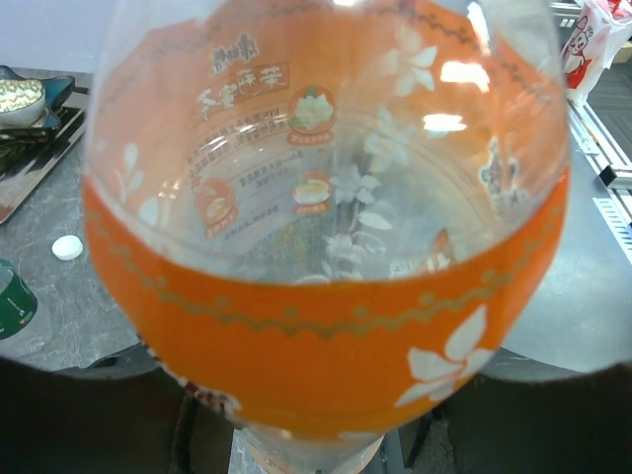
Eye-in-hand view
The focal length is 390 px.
Operator: Judging by the image, how wide do you think the white cap is? (in m)
Robot: 0.036 m wide.
Operator: Which would the camera see as farther away: the white cap or the green label?
Robot: the white cap
